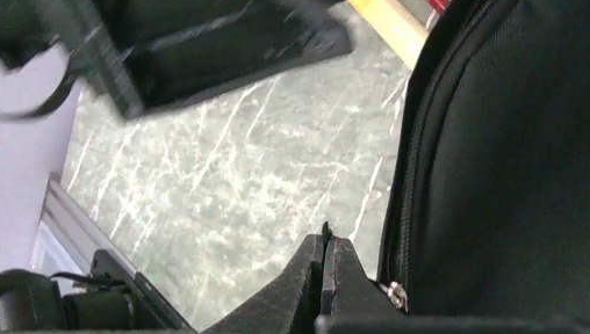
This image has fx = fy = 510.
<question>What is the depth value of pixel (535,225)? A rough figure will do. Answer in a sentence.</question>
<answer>The depth of pixel (535,225) is 20 cm.</answer>
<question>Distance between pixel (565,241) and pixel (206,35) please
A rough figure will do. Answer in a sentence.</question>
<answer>Measured in 3D, the distance from pixel (565,241) to pixel (206,35) is 16 cm.</answer>
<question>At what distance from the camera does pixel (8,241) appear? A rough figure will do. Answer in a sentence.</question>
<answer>Along the camera's viewing axis, pixel (8,241) is 74 cm out.</answer>
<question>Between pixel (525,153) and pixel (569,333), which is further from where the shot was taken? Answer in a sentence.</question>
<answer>Of pixel (569,333) and pixel (525,153), the one farther from the camera is pixel (525,153).</answer>
